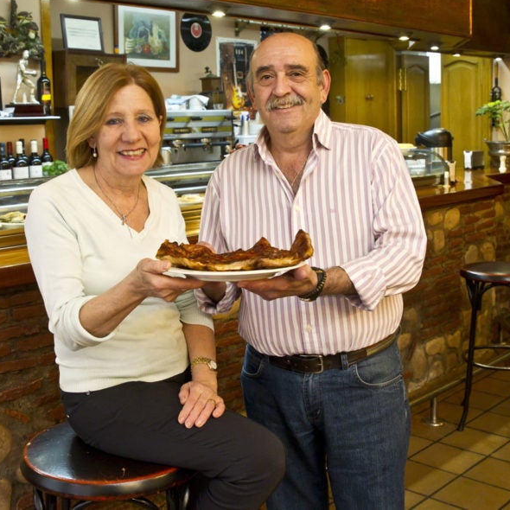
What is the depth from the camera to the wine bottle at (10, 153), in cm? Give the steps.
Edge pixels: (8, 141), (12, 167)
Physical size parallel to the image plane ≈ 21.1 cm
Size in the image = √((12 - 8)² + (167 - 141)²) = 26 px
Focal length ≈ 760 px
Distance from the camera = focal length × physical size / size in the image = 760 × 21.1 / 26 = 616.8 cm
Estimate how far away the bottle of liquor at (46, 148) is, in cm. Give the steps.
Edge pixels: (44, 137), (51, 162)
Physical size parallel to the image plane ≈ 21.6 cm
Size in the image = √((51 - 44)² + (162 - 137)²) = 26 px
Distance from the camera = focal length × physical size / size in the image = 760 × 21.6 / 26 = 631.4 cm
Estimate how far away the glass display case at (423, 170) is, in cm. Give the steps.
Edge pixels: (407, 167), (449, 167)
Physical size parallel to the image plane ≈ 29.3 cm
Size in the image = 449 - 407 = 42 px
Distance from the camera = focal length × physical size / size in the image = 760 × 29.3 / 42 = 530.2 cm
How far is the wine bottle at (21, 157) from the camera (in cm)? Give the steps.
Edge pixels: (19, 139), (21, 179)
Physical size parallel to the image plane ≈ 31.5 cm
Size in the image = √((21 - 19)² + (179 - 139)²) = 40 px
Distance from the camera = focal length × physical size / size in the image = 760 × 31.5 / 40 = 598.5 cm
